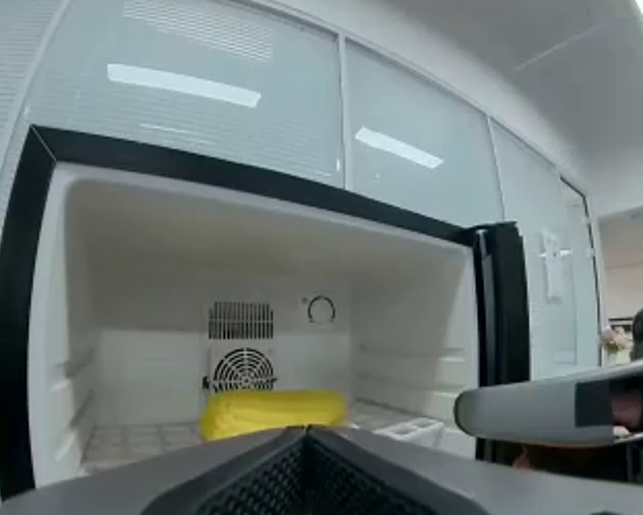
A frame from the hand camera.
- Now determine: pixel (x=379, y=369) or pixel (x=125, y=174), which is farther from the camera?
- pixel (x=379, y=369)
- In this image, which is closer: pixel (x=220, y=334) or pixel (x=559, y=352)?
- pixel (x=220, y=334)
- In this picture, how far from the camera is pixel (x=555, y=110) (mm)? Roughly is fine.
- roughly 2407 millimetres
- What depth does the camera see pixel (x=389, y=73) at (mm)? Roughly is fine.
- roughly 1386 millimetres
- distance from camera to pixel (x=213, y=362) (mm)? Roughly is fine.
- roughly 337 millimetres
- What's the straight distance from pixel (x=125, y=174) over to pixel (x=220, y=334) (mm)? Roughly is fine.
- roughly 249 millimetres
- If you stretched a string from pixel (x=555, y=110) straight to pixel (x=213, y=362), how long would it be (mm)? Roughly is fine.
- roughly 3435 millimetres
